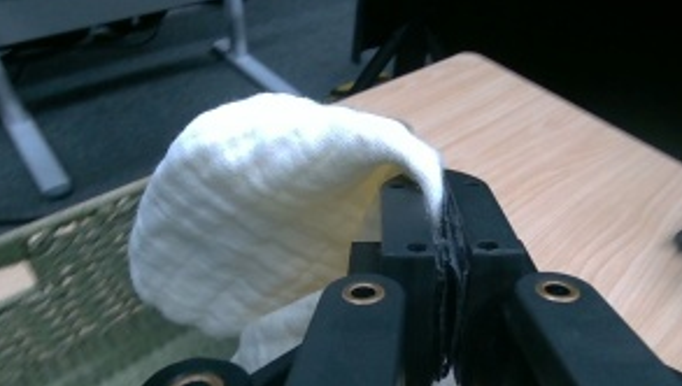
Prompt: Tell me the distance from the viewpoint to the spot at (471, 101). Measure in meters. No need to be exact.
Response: It's roughly 0.67 meters from the lens.

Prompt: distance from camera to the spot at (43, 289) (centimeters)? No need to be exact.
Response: 34 centimeters or so.

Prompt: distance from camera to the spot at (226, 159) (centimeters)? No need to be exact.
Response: 12 centimeters.

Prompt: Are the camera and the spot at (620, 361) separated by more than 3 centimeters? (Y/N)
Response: Y

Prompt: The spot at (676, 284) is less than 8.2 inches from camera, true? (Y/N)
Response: N

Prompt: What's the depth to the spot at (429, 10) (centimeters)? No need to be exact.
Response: About 166 centimeters from the camera.

